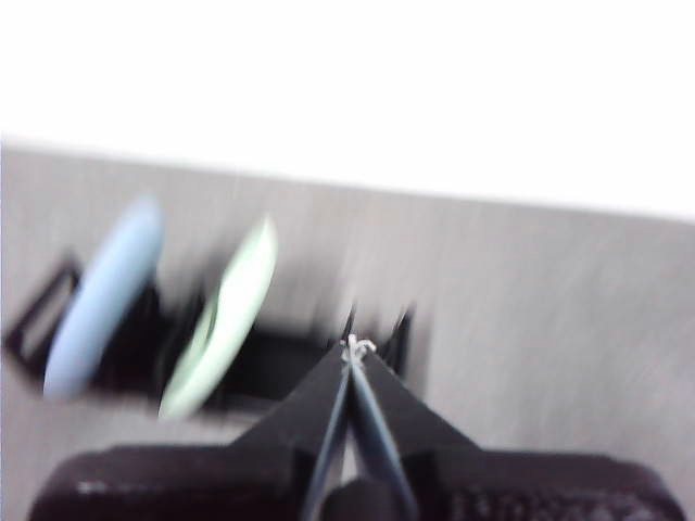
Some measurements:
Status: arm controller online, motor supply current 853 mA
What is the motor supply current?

853 mA

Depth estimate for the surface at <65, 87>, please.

About 76.7 centimeters

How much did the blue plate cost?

Can't tell from the photo

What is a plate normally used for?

Eating

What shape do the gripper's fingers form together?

Triangle

